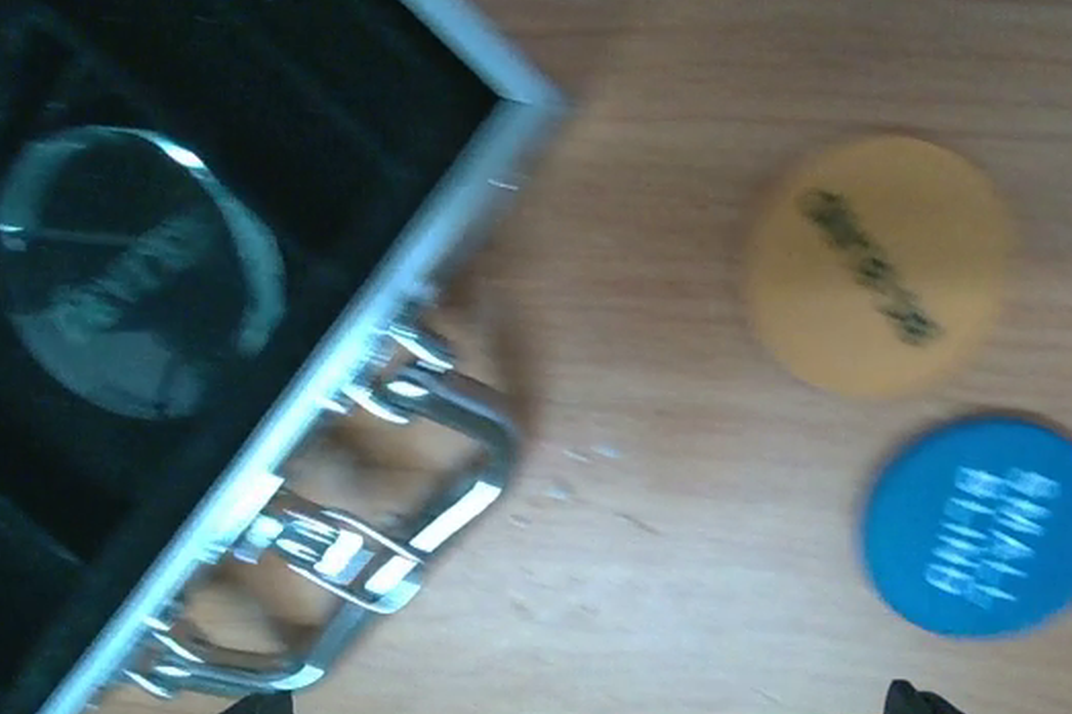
For my lab report, what is the width of the orange disc at x=880, y=245? Give it in cm. No need to be exact. around 5 cm
How far is the orange disc at x=880, y=245 located from the blue disc at x=991, y=516? Give it in cm. No need to be exact. around 6 cm
what is distance of the blue disc at x=991, y=516 to the camera
Give it in cm. No need to be exact. around 17 cm
